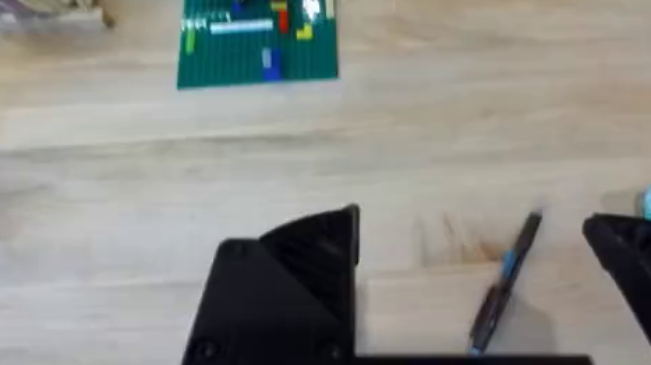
- How much distance separates the camera from point 414,155 in meters? Answer in a sentence.
- Point 414,155 is at a depth of 0.469 m.
- which one is more distant point 147,296 or point 70,98
Answer in a sentence.
- In terms of distance to the camera, between point 147,296 and point 70,98 the larger belongs to point 70,98.
- Point 163,360: less than 1 m from camera? Reply YES or NO.
- YES
- What's the depth to point 508,64 in meters? Answer in a sentence.
- Seen from the camera, point 508,64 lies at a depth of 0.499 m.
